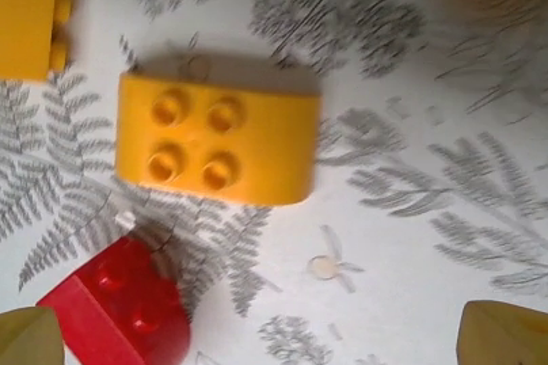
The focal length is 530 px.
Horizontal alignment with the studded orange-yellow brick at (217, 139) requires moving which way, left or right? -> Left, that's it.
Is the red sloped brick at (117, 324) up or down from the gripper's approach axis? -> It's down in the gripper's frame.
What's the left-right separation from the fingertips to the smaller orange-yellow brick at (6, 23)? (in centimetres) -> For the smaller orange-yellow brick at (6, 23): 7.4cm left.
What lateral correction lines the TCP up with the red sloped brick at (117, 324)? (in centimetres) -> About 4.0cm left.
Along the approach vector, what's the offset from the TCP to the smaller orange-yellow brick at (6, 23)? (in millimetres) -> 86mm ahead.
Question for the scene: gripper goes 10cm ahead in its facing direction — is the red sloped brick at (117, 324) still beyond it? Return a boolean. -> false
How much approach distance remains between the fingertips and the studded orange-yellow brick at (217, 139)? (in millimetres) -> The studded orange-yellow brick at (217, 139) is 63mm ahead.
